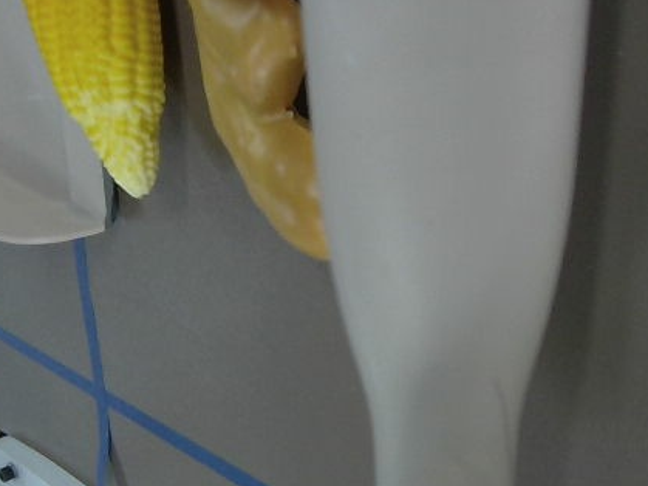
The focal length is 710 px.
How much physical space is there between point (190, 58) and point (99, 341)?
0.579 ft

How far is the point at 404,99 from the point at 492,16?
1.9 cm

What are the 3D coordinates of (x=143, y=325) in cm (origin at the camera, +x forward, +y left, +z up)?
(35.2, 8.7, -4.0)

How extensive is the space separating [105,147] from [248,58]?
0.082 metres

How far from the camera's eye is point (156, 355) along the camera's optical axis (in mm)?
352

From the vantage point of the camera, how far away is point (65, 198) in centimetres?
36.0

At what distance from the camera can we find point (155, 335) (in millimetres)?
348

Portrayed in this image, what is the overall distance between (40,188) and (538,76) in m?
0.314

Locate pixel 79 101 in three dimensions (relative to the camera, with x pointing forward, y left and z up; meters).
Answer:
(0.260, 0.086, 0.050)

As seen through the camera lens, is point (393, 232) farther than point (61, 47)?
No

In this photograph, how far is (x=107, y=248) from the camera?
0.354 meters

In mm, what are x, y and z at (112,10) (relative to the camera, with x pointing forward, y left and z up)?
(250, 71, 79)

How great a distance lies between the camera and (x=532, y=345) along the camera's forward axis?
0.392 feet

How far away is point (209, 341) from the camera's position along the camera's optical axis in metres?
0.319

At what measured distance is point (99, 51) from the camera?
252 millimetres

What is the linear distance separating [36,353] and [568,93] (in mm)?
395

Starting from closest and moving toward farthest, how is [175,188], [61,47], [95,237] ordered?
[61,47]
[175,188]
[95,237]

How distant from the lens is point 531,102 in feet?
0.375

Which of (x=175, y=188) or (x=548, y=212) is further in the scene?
(x=175, y=188)

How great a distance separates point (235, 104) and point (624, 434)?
15.2 centimetres

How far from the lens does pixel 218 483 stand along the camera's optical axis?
13.67 inches

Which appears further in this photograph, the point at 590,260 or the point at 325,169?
the point at 590,260

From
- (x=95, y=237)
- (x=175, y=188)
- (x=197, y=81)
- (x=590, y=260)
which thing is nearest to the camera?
(x=590, y=260)
